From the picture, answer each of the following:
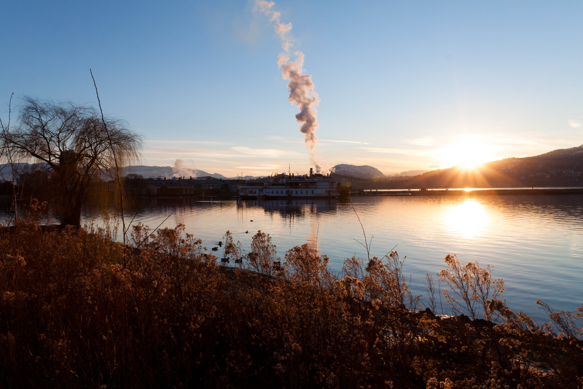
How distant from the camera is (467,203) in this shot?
62.2m

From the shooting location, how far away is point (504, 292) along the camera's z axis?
11461mm

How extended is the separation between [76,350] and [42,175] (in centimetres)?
1690

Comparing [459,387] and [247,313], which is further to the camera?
[247,313]

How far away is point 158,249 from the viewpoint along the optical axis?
664 cm

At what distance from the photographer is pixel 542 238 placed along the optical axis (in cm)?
2206

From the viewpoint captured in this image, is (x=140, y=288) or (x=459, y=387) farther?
(x=140, y=288)

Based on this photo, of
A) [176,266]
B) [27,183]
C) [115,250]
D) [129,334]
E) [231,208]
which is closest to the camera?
[129,334]

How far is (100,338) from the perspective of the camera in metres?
3.27

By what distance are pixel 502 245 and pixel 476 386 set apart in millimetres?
21187

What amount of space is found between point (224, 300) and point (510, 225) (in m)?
32.4

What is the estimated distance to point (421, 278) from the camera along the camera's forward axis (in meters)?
12.9

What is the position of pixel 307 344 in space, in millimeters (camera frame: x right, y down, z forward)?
(182, 1664, 3467)

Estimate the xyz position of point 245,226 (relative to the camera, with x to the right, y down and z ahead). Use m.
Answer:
(-4.67, 3.23, 31.88)

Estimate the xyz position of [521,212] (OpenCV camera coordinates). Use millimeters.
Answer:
(29354, 2254, 39844)

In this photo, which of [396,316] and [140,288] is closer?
[140,288]

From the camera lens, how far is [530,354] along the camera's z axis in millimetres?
5695

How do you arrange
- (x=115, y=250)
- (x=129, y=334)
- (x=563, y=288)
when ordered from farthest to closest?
(x=563, y=288)
(x=115, y=250)
(x=129, y=334)

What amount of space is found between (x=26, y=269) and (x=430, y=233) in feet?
84.6

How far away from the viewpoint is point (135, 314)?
3527 mm

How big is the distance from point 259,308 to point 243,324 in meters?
0.35

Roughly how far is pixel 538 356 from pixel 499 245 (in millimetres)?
17840

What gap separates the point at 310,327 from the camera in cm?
367
